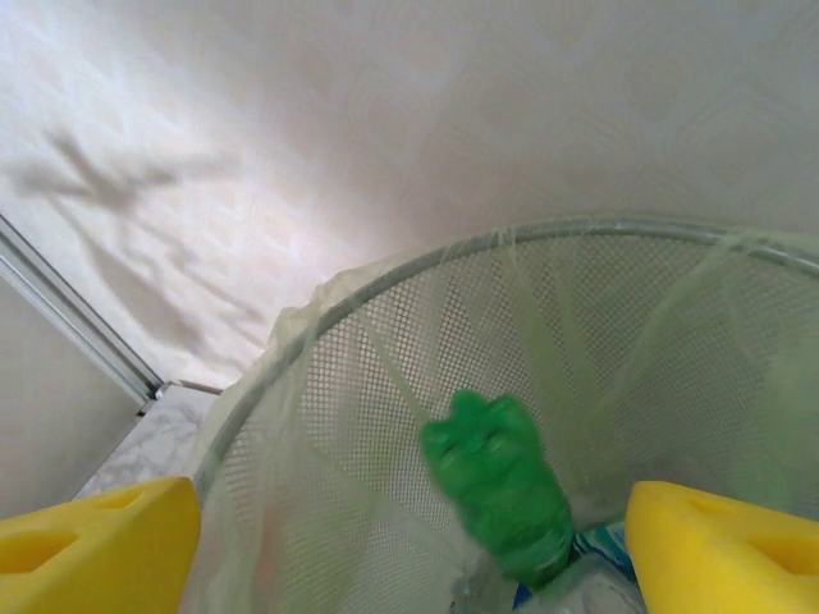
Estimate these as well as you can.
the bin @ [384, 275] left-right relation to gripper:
left
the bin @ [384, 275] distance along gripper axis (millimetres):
168
